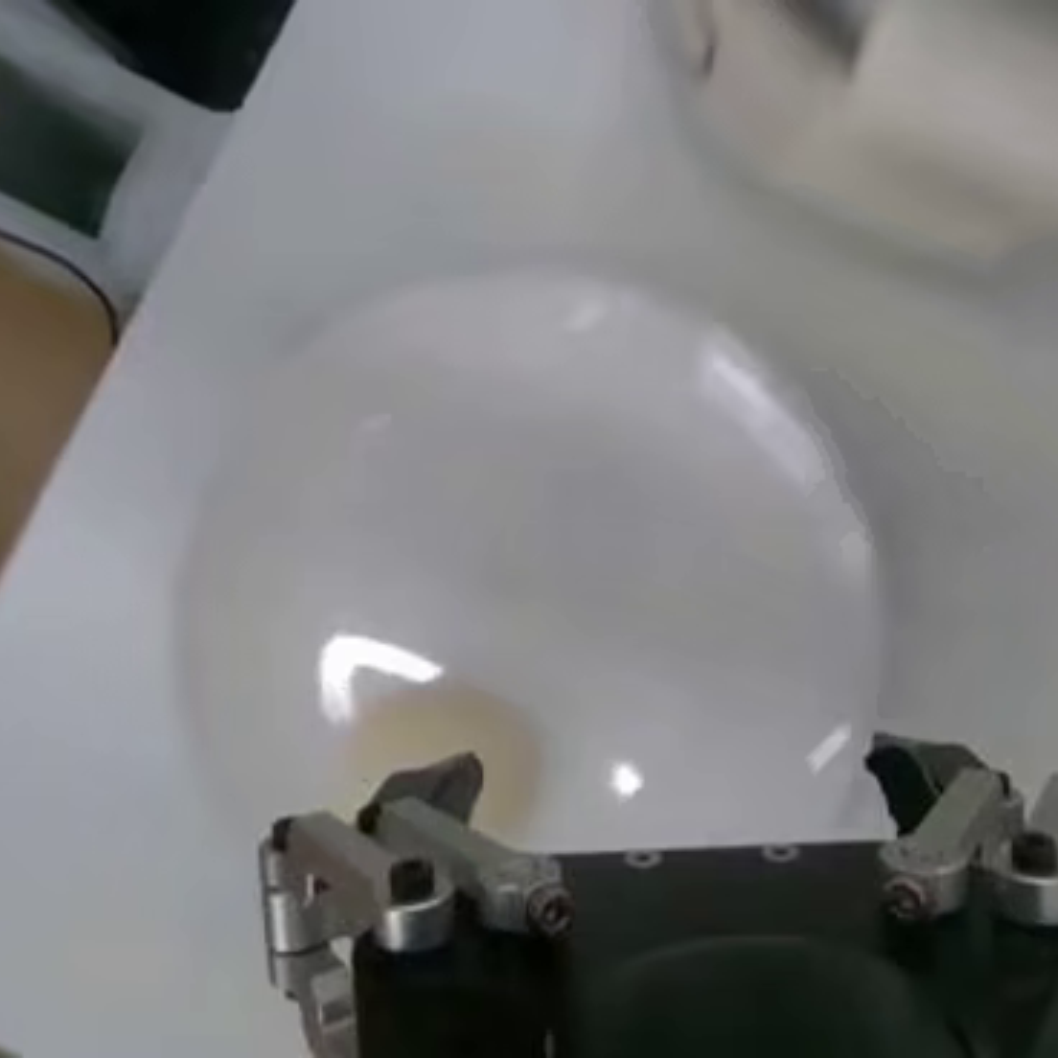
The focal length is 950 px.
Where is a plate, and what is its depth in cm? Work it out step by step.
Location: (536, 564)
Opposite edges: (188, 562), (875, 562)
Apparent size = 875 − 188 = 687 px
True size ≈ 31.1 cm
Depth = focal length × true size ÷ apparent size = 950 × 31.1 ÷ 687 = 43.0 cm
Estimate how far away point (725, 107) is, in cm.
42.0
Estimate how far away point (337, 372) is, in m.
0.413
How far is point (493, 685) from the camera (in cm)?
43.7
